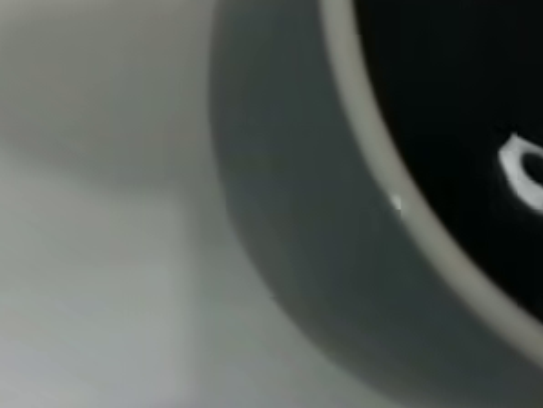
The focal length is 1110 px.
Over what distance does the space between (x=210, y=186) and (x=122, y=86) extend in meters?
0.02

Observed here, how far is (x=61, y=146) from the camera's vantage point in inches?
7.67

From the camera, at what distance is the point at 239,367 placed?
19.6cm

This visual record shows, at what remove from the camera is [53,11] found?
19.5 cm

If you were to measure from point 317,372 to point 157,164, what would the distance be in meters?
0.05

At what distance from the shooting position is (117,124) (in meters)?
0.20

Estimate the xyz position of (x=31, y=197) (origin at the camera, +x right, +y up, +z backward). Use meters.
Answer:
(-0.042, 0.001, -0.194)

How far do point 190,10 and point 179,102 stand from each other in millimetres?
16

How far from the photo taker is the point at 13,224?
7.64 inches

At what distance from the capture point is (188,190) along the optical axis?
196 millimetres

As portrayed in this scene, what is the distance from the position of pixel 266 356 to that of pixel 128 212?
35 mm

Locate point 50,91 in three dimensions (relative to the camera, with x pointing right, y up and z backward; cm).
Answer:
(-3.8, 1.9, -19.5)

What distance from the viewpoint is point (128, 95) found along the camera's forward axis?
196mm

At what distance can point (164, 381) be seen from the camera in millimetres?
195

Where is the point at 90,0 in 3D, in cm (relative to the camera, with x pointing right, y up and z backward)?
(-3.1, 3.5, -19.5)

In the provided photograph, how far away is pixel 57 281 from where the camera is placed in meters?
0.19
